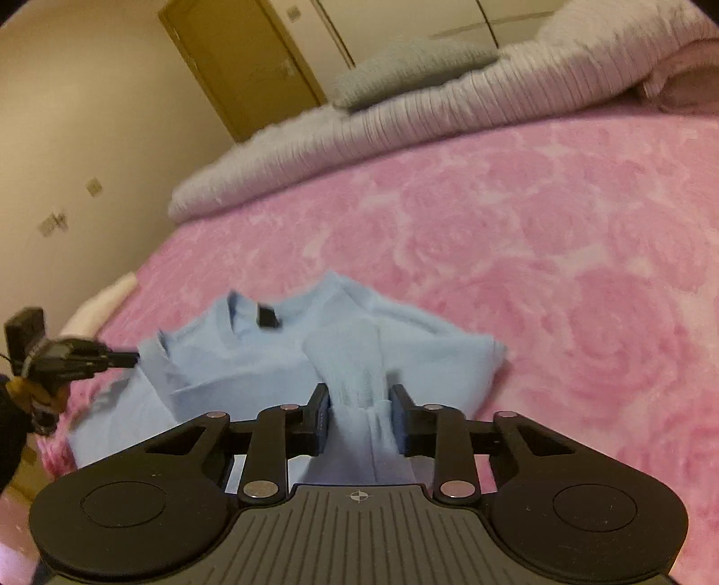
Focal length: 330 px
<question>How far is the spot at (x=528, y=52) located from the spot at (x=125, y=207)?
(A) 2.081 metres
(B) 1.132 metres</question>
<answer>A</answer>
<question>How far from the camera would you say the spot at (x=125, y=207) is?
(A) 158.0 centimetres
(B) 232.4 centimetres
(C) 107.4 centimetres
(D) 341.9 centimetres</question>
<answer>A</answer>
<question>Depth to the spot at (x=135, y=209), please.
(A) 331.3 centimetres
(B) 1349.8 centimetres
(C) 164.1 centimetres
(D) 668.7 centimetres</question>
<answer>C</answer>
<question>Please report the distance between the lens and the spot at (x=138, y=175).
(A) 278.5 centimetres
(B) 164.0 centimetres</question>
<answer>B</answer>
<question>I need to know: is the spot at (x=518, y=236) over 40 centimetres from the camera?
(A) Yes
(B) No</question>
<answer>B</answer>
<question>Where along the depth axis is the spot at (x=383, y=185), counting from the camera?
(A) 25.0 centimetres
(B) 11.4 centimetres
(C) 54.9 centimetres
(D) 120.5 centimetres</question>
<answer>C</answer>
